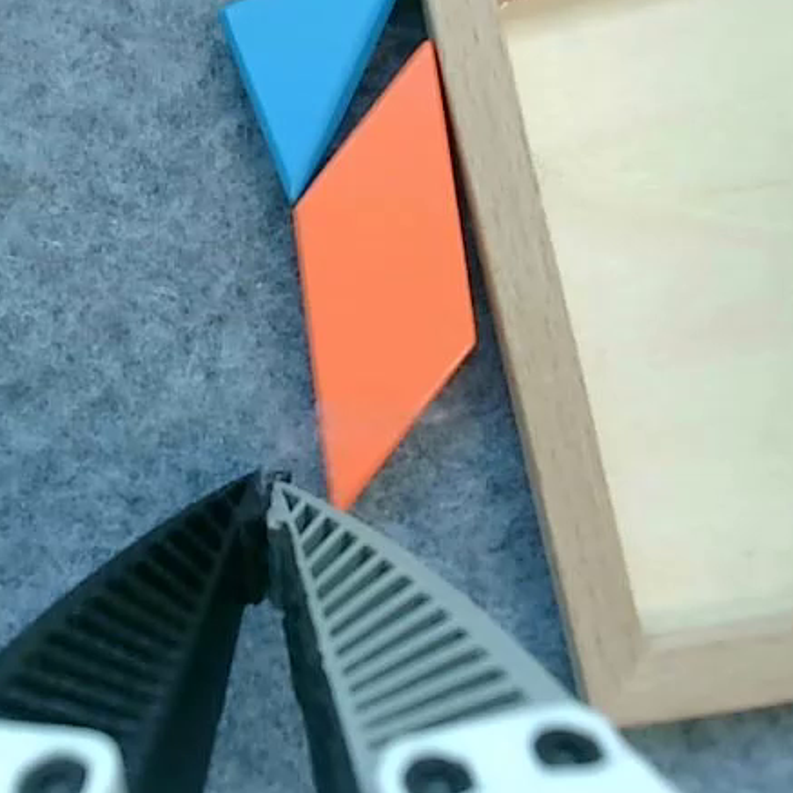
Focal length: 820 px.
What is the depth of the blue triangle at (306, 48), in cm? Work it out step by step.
True span ≈ 2.4 cm
Edge pixels: (223, 9), (361, 74)
Span in pixels = √((361 - 223)² + (74 - 9)²) = 153 px
Distance = focal length × true span / span in pixels = 820 × 2.4 / 153 = 12.9 cm
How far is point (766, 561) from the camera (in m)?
0.119
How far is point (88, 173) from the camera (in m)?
0.138
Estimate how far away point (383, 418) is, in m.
0.121
